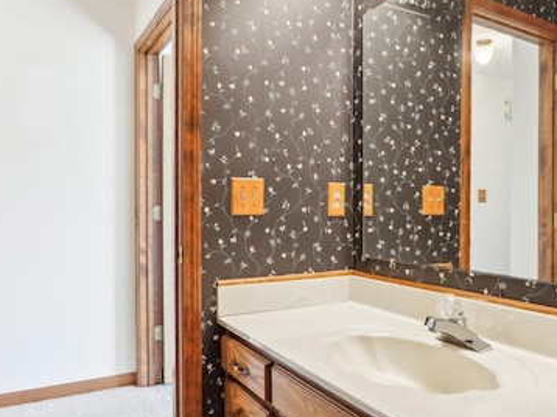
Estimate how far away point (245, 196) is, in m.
1.580
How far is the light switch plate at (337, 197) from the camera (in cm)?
176.4
